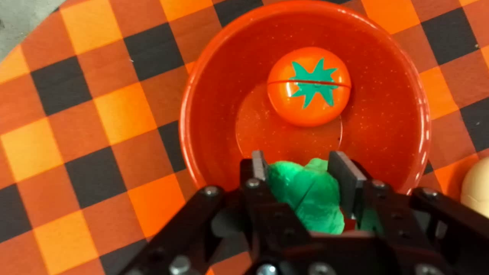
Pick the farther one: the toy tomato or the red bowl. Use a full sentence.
As for the toy tomato and the red bowl, the farther away is the red bowl.
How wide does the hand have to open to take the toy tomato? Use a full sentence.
From the image, the width of the toy tomato is estimated at 5.6 cm.
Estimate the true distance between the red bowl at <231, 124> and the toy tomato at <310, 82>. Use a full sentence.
The distance of the red bowl at <231, 124> from the toy tomato at <310, 82> is about 7.1 cm.
